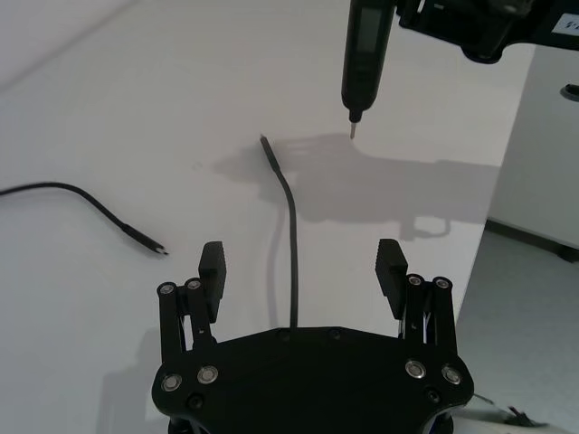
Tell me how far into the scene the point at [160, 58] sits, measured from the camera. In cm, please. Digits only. 40.1
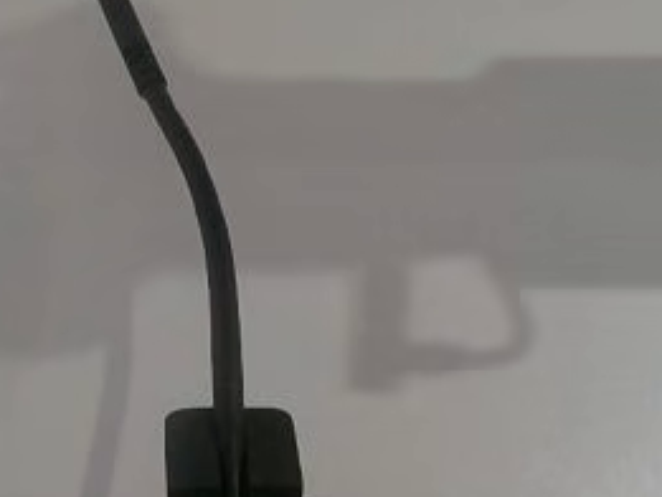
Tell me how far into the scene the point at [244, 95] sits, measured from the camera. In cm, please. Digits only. 25.3
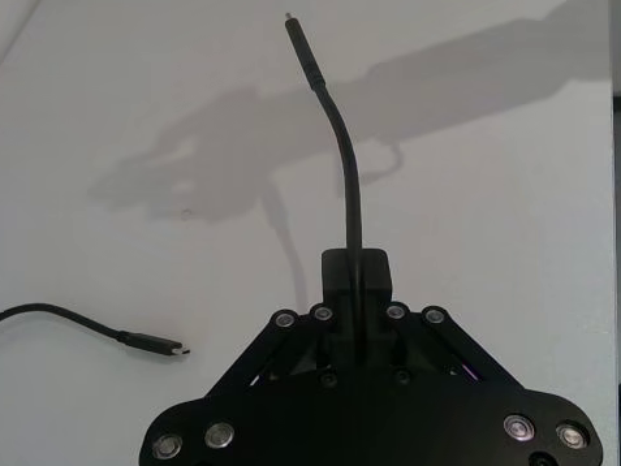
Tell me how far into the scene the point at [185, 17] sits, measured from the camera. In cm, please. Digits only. 40.8
